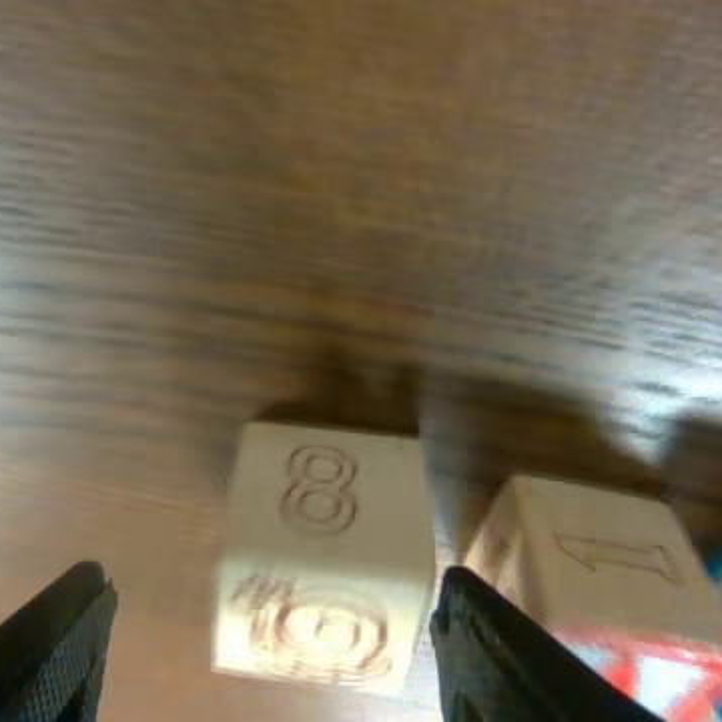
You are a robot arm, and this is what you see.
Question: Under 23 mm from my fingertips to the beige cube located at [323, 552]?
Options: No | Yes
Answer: Yes

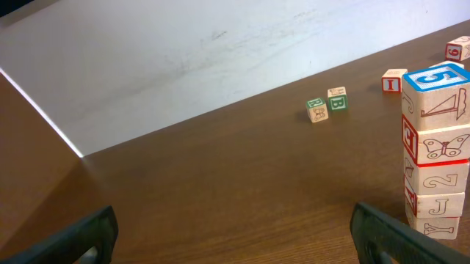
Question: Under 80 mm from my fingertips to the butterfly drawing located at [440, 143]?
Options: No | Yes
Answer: No

